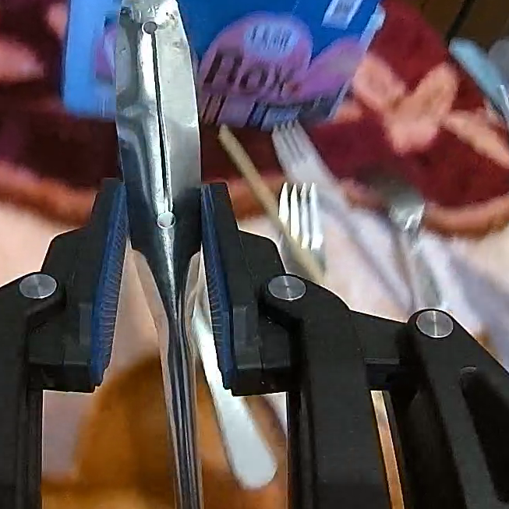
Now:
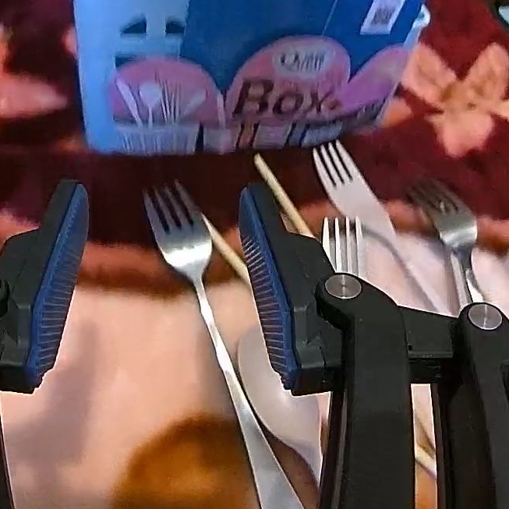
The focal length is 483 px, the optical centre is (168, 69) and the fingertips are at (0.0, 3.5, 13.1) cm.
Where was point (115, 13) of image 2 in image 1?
out of view
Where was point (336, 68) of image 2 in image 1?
[299, 49]
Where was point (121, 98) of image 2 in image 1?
[105, 57]
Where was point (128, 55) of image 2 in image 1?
[117, 16]
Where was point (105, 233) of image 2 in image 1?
[77, 179]
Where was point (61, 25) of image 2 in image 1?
[45, 3]
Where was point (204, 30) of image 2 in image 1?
out of view
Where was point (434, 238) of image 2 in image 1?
[384, 215]
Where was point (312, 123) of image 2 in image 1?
[272, 104]
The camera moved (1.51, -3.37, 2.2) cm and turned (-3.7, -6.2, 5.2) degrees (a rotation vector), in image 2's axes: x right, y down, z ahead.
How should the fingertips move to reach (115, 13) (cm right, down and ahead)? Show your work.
Match in image 1: out of view, so can't triangulate
Depth by eye ~ 20.0 cm
Right of the camera = (x - centre x) * depth / focal length = (115 - 168) * 20.0 / 483 = -2.2 cm
Down from the camera = (y - centre y) * depth / focal length = (13 - 69) * 20.0 / 483 = -2.3 cm
From the fingertips = (right, down, depth) - fingertips = (-2.2, -2.3, 20.0) - (0.0, 3.5, 13.1) = (-2.2, -5.8, 6.9) cm
If I closed now, would that point be between the fingertips? no
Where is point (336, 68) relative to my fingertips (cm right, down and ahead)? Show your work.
Match in image 1: (299, 49)
Lens distortion: small
Corrected for the turn = (299, 49) rotated by (3.7, 6.2, -5.2) degrees = (354, 2)
Shift in y = 2 - 68 = -66 px
Pixels from centre = 2 - 69 = -67 px
Depth = (focal length * move down - pixels from centre * move ahead) / shift = (483 * (-3.37) - (-67) * 2.2) / (-66) = (-1627.71 - (-147.4)) / (-66) = -1480.31 / (-66) = 22.4 cm
Right of the camera ~ 8.2 cm
Down from the camera ~ -0.1 cm
From the fingertips = (right, down, depth) - fingertips = (8.2, -0.1, 22.4) - (0.0, 3.5, 13.1) = (8.2, -3.6, 9.3) cm
If I closed now, would that point be between the fingertips? no
